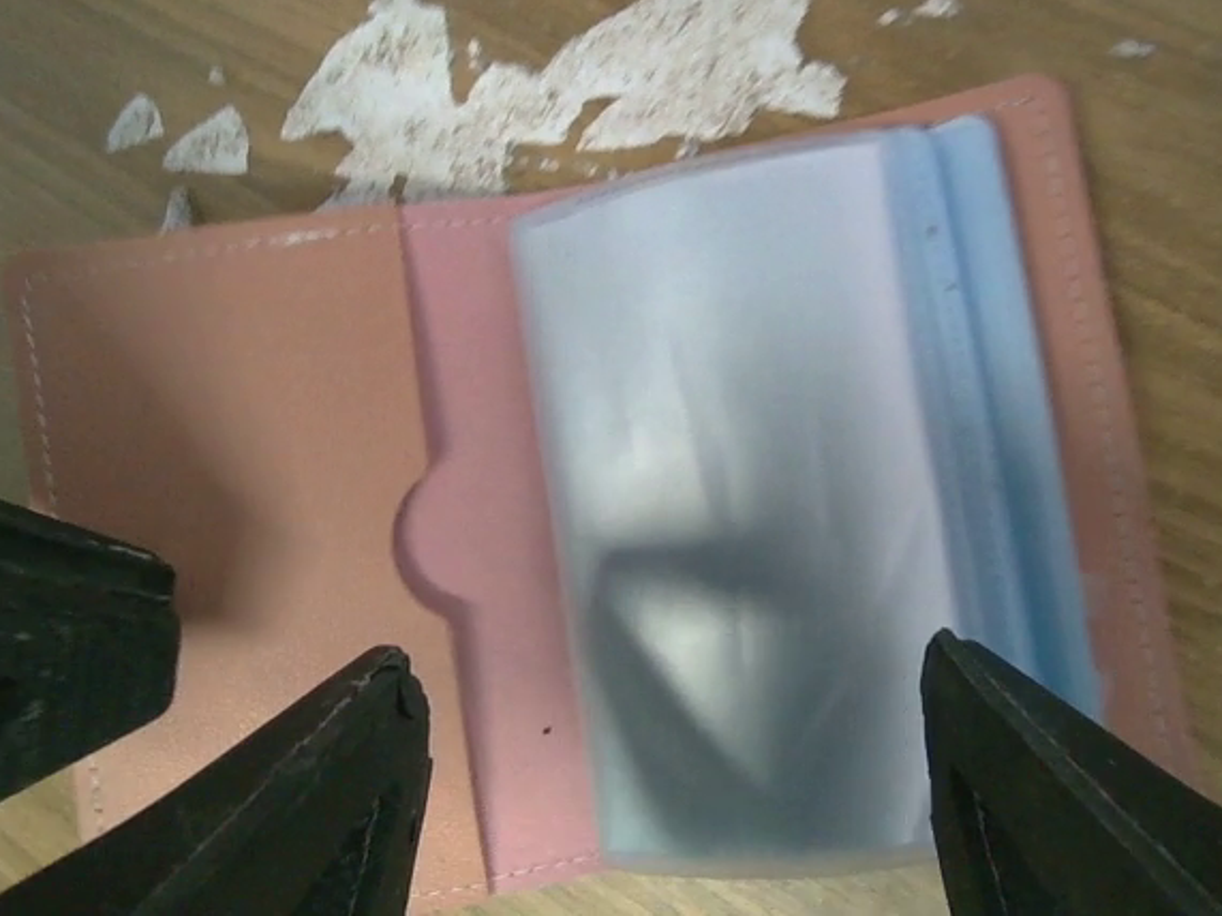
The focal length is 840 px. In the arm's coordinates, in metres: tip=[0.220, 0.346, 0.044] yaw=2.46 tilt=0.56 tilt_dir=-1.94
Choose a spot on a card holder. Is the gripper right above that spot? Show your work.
Card holder: at (221, 446)
Where the gripper would land: (698, 662)
Error right in the picture ≈ -0.072 m
Error up in the picture ≈ 0.029 m
Picture right, in the arm's axes = (cos(yaw), sin(yaw)) = (cos(2.46), sin(2.46)) = (-0.777, 0.630)
Picture up, in the arm's axes = (-sin(yaw), cos(yaw)) = (-0.630, -0.777)
Move = error right · picture right + error up · picture up = -0.072 · (-0.777, 0.630) + 0.029 · (-0.630, -0.777) = (0.038, -0.068) m
New position = tip + move = (0.220, 0.346) + (0.038, -0.068) = (0.258, 0.278) m
Length of the move = √(0.038² + (-0.068)²) = 0.078 m
Lined up (within 0.02 m)? 0.078 ≥ 0.02, so no
